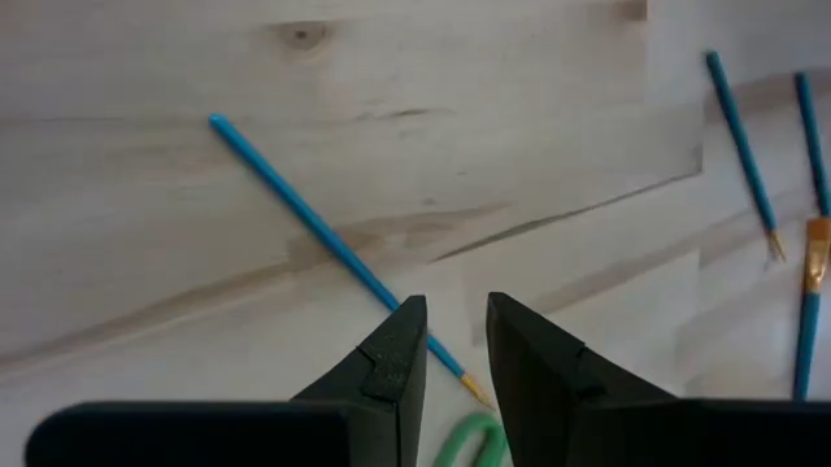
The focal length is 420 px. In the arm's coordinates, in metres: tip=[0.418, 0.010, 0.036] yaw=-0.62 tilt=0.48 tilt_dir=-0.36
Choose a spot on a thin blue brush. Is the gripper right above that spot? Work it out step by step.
Thin blue brush: pixel (714, 62)
Going straight down, the gripper lands at: (384, 261)
Gap right in the picture ~ 0.182 m
Gap up in the picture ~ 0.081 m
Picture right, in the arm's axes = (cos(yaw), sin(yaw)) = (cos(-0.62), sin(-0.62)) = (0.814, -0.581)
Picture up, in the arm's axes = (-sin(yaw), cos(yaw)) = (0.581, 0.814)
Move = gap right * picture right + gap up * picture up = 0.182 * (0.814, -0.581) + 0.081 * (0.581, 0.814) = (0.195, -0.040) m
New position = tip + move = (0.418, 0.010) + (0.195, -0.040) = (0.613, -0.030) m
Distance to move = sqrt(0.195**2 + (-0.040)**2) = 0.199 m
Lined up (within 0.02 m)? 0.199 >= 0.02, so no
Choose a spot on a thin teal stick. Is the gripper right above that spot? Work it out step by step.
Thin teal stick: pixel (800, 79)
Going straight down, the gripper lands at: (384, 261)
Gap right in the picture ~ 0.269 m
Gap up in the picture ~ 0.078 m
Picture right, in the arm's axes = (cos(yaw), sin(yaw)) = (cos(-0.62), sin(-0.62)) = (0.814, -0.581)
Picture up, in the arm's axes = (-sin(yaw), cos(yaw)) = (0.581, 0.814)
Move = gap right * picture right + gap up * picture up = 0.269 * (0.814, -0.581) + 0.078 * (0.581, 0.814) = (0.264, -0.093) m
New position = tip + move = (0.418, 0.010) + (0.264, -0.093) = (0.682, -0.083) m
Distance to move = sqrt(0.264**2 + (-0.093)**2) = 0.280 m
Lined up (within 0.02 m)? 0.280 >= 0.02, so no
